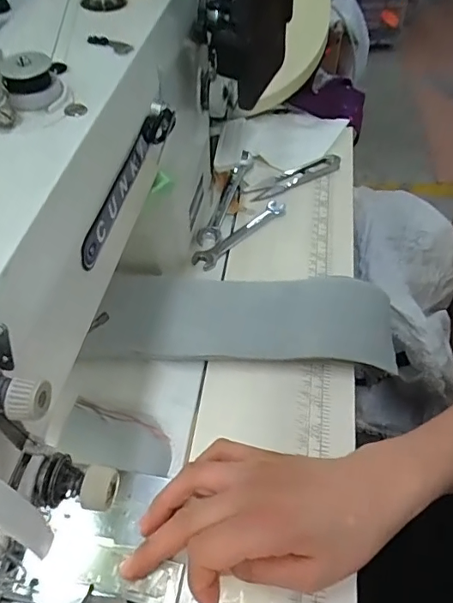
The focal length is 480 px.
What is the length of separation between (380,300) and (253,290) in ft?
0.360

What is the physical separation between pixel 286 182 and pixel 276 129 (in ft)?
0.253

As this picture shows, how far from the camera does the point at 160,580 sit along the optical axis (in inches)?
11.92

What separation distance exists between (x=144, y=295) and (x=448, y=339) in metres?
0.796

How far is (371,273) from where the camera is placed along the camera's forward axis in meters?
0.885

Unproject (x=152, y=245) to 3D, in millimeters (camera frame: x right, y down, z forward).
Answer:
(-64, -48, 416)

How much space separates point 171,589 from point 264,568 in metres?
0.063

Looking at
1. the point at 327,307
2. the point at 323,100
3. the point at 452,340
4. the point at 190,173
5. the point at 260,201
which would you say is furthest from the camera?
the point at 452,340

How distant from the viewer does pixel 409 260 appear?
104.2cm

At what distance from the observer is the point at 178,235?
1.472 feet

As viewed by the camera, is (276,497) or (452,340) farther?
(452,340)

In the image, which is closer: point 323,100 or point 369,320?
point 369,320

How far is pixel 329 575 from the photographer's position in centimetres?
28.0

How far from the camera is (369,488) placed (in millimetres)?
287

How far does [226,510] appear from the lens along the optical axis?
28.6 cm

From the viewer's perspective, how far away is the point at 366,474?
0.969 feet

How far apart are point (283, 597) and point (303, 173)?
1.303 feet

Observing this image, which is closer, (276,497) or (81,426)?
(276,497)

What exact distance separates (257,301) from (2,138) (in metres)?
0.227

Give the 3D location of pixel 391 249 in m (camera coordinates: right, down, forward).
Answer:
(0.354, -0.111, 1.036)

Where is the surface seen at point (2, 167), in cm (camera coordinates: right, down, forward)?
(-10.2, -6.1, 22.0)

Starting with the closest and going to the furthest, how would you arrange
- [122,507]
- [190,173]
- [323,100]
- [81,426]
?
[122,507]
[81,426]
[190,173]
[323,100]

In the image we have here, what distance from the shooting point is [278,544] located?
27.1cm
